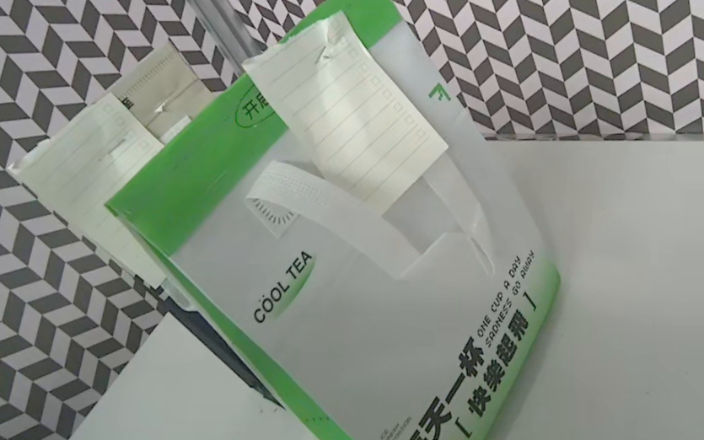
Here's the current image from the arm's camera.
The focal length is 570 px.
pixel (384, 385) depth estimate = 32 cm.
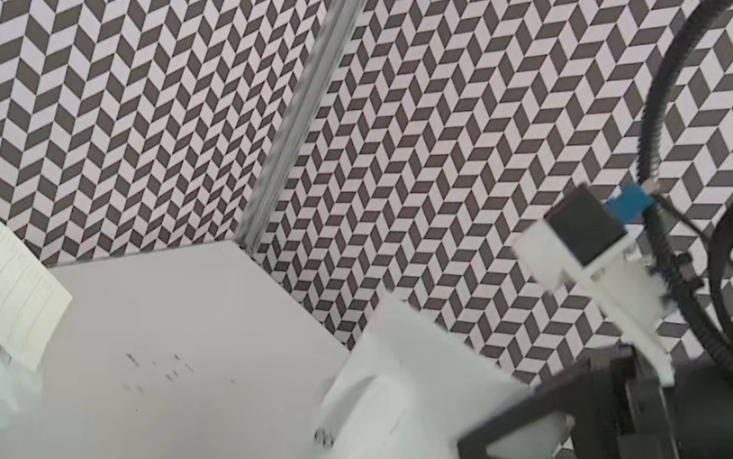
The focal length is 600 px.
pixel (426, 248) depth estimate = 86 cm.
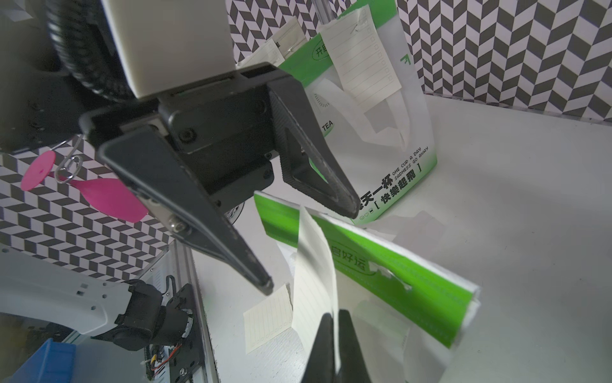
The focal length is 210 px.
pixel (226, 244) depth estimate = 9 cm.
